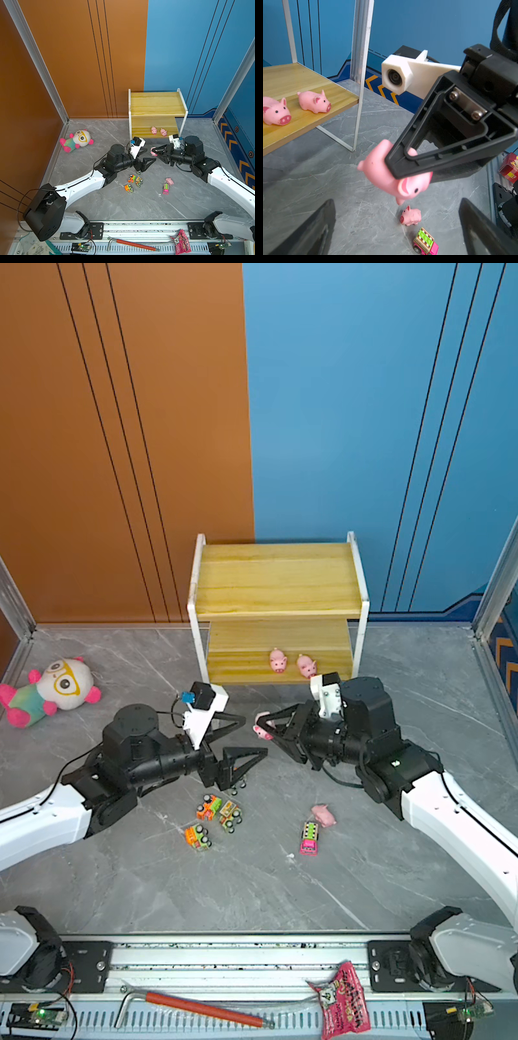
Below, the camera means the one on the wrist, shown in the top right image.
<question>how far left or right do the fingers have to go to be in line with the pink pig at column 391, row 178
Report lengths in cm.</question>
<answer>left: 0.5</answer>
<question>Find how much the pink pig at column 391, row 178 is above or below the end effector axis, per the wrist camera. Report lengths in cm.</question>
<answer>up: 1.9</answer>
